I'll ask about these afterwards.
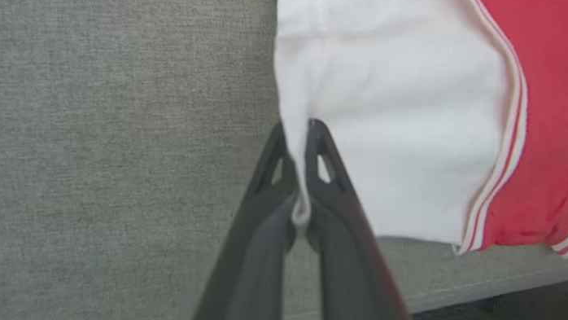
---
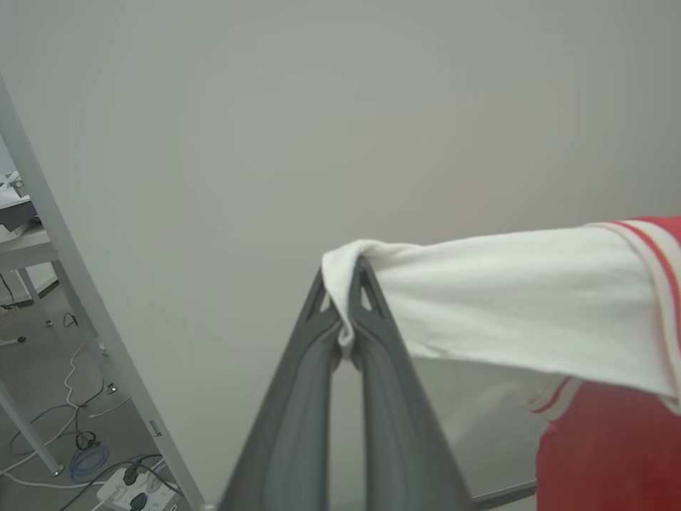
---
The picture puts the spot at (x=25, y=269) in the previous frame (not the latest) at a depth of 15 centimetres.
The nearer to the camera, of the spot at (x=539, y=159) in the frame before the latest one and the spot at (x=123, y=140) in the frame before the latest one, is the spot at (x=123, y=140) in the frame before the latest one.
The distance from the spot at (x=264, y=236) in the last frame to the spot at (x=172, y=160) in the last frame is 13 centimetres.
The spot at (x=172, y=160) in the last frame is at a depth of 37 centimetres.
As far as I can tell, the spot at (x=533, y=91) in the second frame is 39 centimetres from the camera.
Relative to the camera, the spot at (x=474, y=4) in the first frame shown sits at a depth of 17 centimetres.
